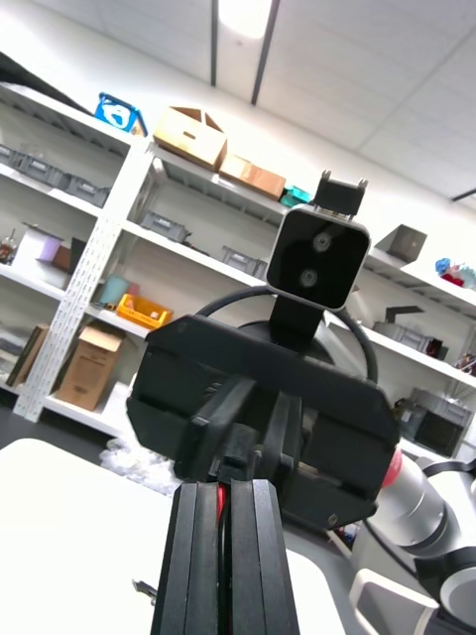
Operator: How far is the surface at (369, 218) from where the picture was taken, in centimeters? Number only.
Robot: 271.9
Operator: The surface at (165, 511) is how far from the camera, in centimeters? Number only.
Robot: 80.6
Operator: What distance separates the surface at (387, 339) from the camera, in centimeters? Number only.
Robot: 238.4
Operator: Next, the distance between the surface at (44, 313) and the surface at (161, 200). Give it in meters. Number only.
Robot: 1.030
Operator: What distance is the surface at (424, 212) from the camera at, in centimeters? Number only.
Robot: 274.5
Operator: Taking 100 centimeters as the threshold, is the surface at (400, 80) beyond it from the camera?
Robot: yes
